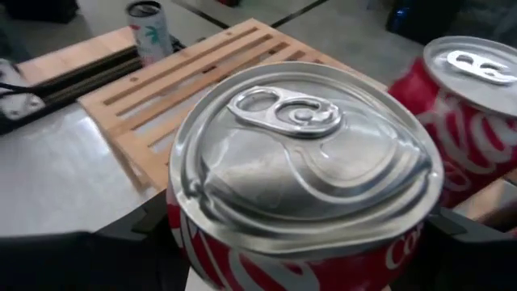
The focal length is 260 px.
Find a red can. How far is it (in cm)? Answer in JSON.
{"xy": [303, 178], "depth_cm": 6.5}
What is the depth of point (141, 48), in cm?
43.2
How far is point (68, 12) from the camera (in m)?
2.150
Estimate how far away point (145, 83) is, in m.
0.280
